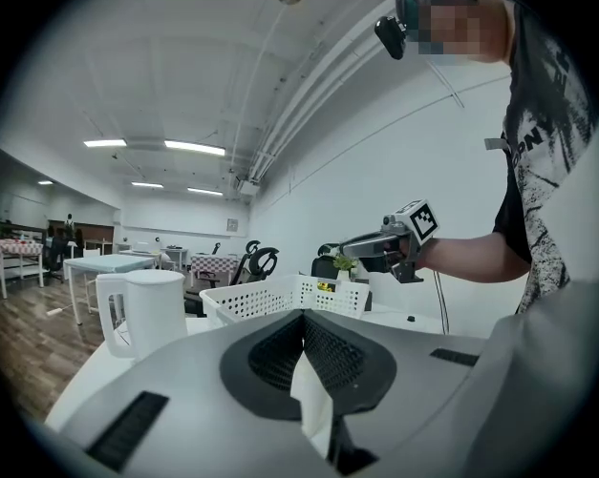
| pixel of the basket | <273, 297> |
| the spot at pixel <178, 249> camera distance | 455.8 centimeters |
